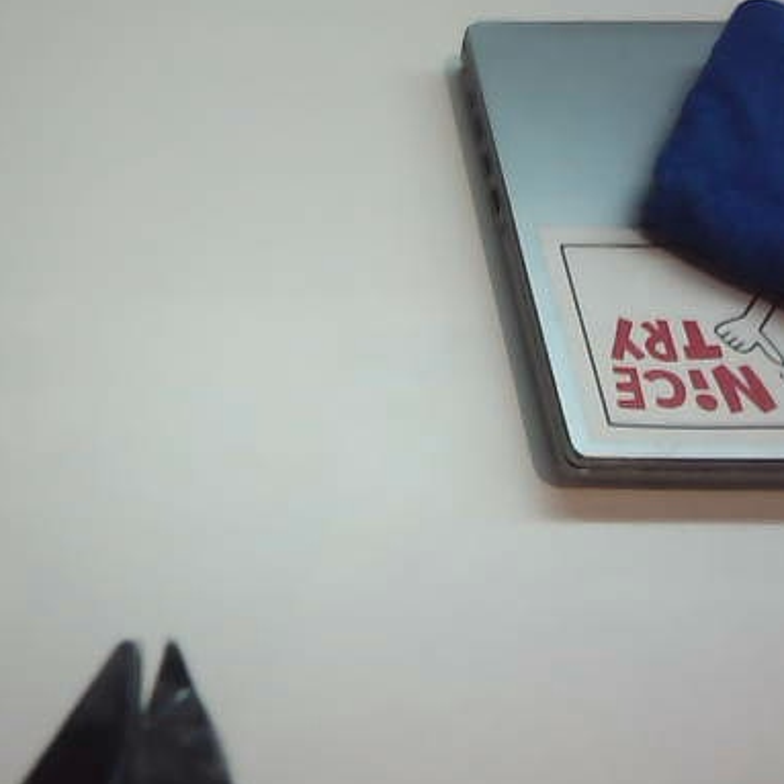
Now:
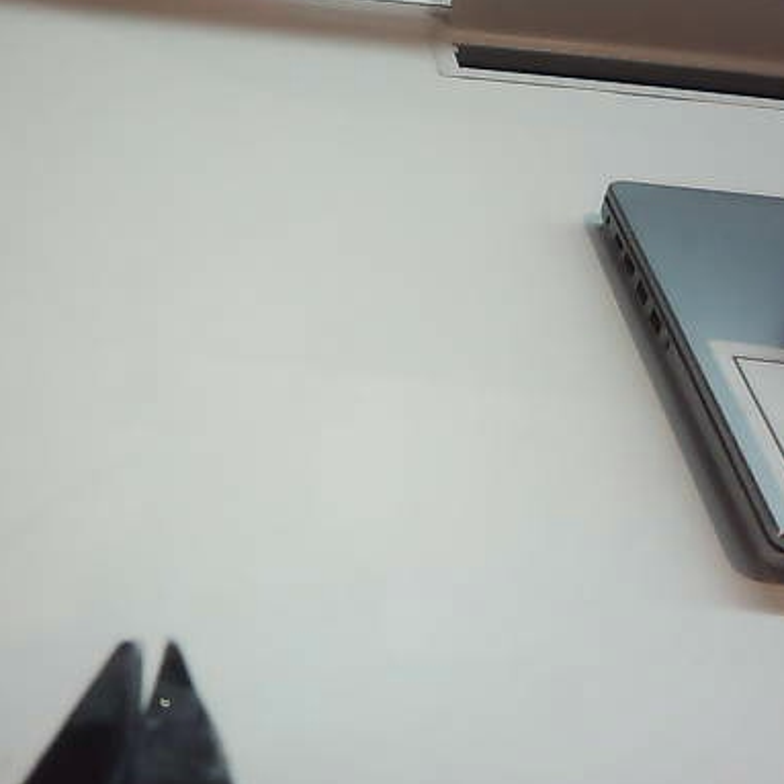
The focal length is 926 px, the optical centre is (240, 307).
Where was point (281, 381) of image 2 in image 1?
[114, 325]
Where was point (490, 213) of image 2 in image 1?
[344, 71]
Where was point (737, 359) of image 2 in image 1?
[564, 248]
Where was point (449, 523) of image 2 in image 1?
[272, 468]
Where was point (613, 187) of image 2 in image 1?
[470, 31]
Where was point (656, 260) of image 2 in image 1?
[499, 132]
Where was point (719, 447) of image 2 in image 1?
[536, 352]
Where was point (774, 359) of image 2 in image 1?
[603, 242]
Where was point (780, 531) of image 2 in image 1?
[575, 450]
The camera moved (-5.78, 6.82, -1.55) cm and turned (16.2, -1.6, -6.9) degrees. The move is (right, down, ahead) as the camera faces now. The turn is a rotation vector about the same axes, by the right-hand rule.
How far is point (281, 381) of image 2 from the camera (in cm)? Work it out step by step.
Same point in image 1: (114, 325)
Lens distortion: small
Without the rotation = (114, 325) rotated by (-16.2, 1.6, 6.9) degrees = (118, 580)
Parallax in y = 580 − 381 = 199 px
Pixels from centre = 580 − 307 = 273 px
Depth = (focal length × move down − pixels from centre × move ahead) ÷ parallax = (926 × 6.82 − 273 × (-1.55)) ÷ 199 = (6315.32 − (-423.15)) ÷ 199 = 6738.47 ÷ 199 = 33.9 cm
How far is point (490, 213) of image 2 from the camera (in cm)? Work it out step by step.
Same point in image 1: (344, 71)
Lens distortion: small
Without the rotation = (344, 71) rotated by (-16.2, 1.6, 6.9) degrees = (378, 352)
Parallax in y = 352 − 213 = 139 px
Pixels from centre = 352 − 307 = 45 px
Depth = (focal length × move down − pixels from centre × move ahead) ÷ parallax = (926 × 6.82 − 45 × (-1.55)) ÷ 139 = (6315.32 − (-69.75)) ÷ 139 = 6385.07 ÷ 139 = 45.9 cm
